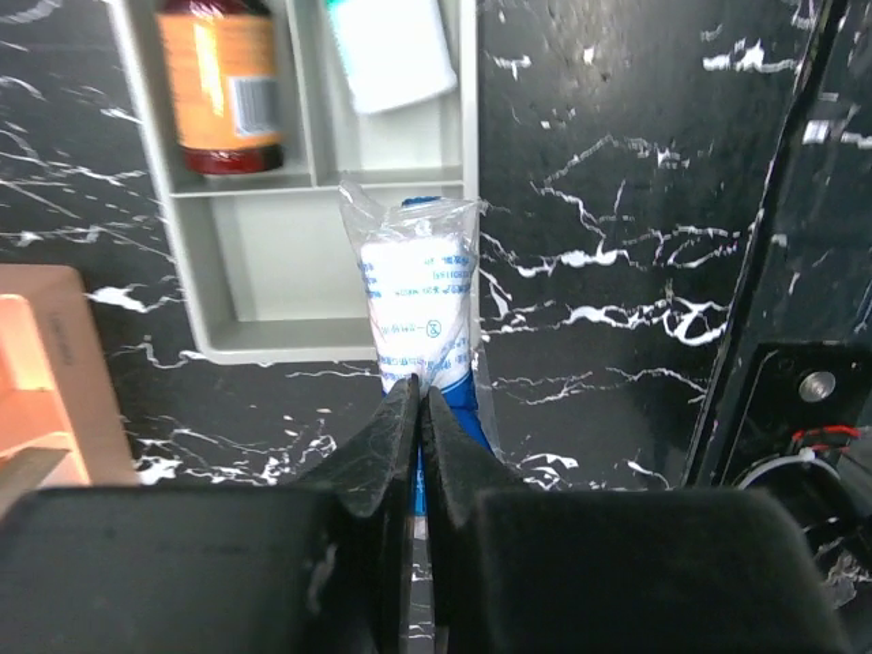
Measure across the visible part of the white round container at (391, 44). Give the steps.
Actual size ≈ 4.1 cm
Edge pixels: (341, 59), (443, 33)
Size in the image = √((443 - 341)² + (59 - 33)²) = 105 px
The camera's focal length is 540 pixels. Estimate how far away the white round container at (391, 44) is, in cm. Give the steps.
Depth = focal length · actual size / size in the image = 540 · 4.1 / 105 = 21.1 cm
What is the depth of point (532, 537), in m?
0.03
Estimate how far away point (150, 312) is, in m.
0.30
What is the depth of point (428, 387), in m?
0.14
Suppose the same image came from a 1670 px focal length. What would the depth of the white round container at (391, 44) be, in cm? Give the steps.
Depth = focal length · actual size / size in the image = 1670 · 4.1 / 105 = 65.2 cm
